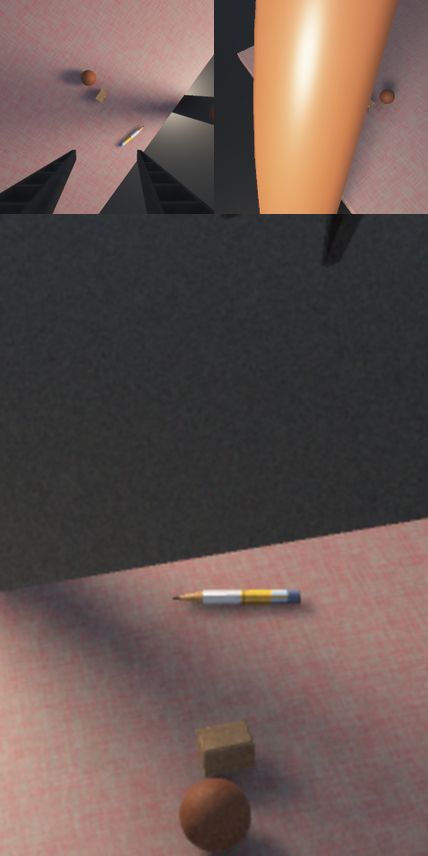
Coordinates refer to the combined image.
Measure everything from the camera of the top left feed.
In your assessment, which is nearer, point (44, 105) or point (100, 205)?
point (44, 105)

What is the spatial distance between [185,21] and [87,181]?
538 mm

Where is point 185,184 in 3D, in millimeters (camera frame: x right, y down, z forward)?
(744, 735, 1509)

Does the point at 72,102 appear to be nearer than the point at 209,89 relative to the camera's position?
Yes

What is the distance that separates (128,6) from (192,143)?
1.397 metres

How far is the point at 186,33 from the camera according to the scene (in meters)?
0.460

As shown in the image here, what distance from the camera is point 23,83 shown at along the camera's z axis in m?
0.437

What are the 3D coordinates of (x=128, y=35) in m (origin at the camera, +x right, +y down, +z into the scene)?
(0.060, -0.194, 0.447)

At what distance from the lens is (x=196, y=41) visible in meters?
0.465

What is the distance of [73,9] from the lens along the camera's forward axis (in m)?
0.428

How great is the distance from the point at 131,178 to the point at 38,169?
115.5 cm

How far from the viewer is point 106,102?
461mm

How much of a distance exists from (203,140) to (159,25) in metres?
1.380

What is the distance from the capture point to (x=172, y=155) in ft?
4.796

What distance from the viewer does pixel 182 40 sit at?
1.514 ft

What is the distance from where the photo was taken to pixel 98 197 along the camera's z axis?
1.610ft

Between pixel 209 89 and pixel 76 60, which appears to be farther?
pixel 209 89
